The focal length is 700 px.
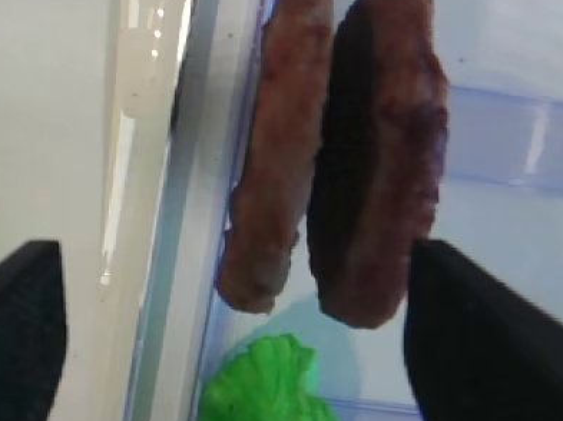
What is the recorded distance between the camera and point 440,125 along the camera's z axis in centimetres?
14.7

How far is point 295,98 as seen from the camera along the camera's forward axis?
14.6 centimetres

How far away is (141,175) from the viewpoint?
0.24 metres

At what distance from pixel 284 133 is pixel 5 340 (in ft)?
0.24

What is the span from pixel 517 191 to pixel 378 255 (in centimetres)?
11.8

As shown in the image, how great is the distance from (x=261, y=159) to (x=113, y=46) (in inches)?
3.95

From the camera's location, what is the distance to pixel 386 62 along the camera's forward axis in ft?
0.50

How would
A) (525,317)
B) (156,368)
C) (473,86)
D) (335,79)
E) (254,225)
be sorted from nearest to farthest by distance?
1. (525,317)
2. (254,225)
3. (335,79)
4. (473,86)
5. (156,368)

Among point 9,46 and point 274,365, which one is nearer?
point 9,46

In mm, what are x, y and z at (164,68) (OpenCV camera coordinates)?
(-39, -47, 228)

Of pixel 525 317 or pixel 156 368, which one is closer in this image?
pixel 525 317

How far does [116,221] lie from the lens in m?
0.24

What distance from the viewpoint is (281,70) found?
147mm

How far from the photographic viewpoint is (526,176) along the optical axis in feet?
0.84

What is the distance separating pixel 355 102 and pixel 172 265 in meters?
0.12

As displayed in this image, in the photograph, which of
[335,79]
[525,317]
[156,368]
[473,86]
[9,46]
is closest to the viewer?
[525,317]

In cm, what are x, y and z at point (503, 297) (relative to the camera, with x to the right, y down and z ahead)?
(3.0, 1.2, 10.0)

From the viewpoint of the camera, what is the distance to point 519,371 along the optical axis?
8.4 cm

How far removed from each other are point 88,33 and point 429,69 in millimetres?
121

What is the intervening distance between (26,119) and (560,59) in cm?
18.2

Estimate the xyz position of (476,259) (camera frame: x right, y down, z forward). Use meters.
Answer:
(0.071, 0.018, 0.264)

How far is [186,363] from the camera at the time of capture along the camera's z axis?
10.48 inches

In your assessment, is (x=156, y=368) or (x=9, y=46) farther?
(x=156, y=368)
